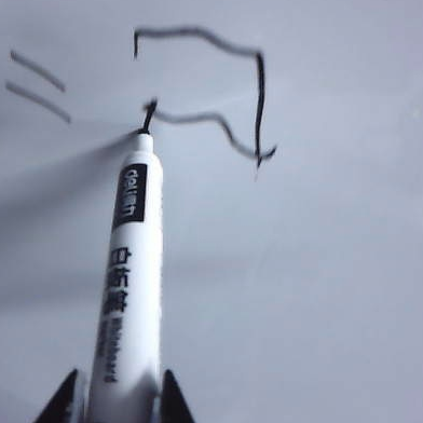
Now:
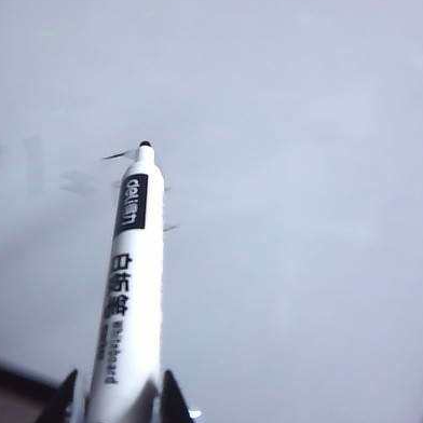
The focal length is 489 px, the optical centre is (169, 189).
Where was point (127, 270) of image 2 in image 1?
moved
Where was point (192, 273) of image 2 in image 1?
[233, 324]
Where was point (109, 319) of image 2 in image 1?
on the gripper
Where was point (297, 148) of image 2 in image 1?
out of view
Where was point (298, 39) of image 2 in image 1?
out of view
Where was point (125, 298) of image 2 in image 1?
moved
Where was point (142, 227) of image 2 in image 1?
moved
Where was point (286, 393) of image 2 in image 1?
out of view
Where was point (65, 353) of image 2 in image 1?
out of view
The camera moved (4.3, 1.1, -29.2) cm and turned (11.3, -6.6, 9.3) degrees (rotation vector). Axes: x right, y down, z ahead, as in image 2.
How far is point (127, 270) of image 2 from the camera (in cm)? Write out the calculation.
Match in image 1: it moved, so can't triangulate
Depth: about 12.5 cm
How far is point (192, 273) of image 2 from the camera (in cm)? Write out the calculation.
Match in image 1: (233, 324)
Lens distortion: small
With the camera's turn undone = (233, 324) rotated by (-11.3, 6.6, -9.3) degrees = (331, 421)
Shift in y = 421 - 273 = 148 px
Pixels from centre = 421 - 189 = 232 px
Depth = (focal length * move down - pixels from centre * move ahead) / shift = (489 * 1.1 - 232 * (-29.2)) / 148 = (537.9 - (-6774.4)) / 148 = 7312.3 / 148 = 49.4 cm
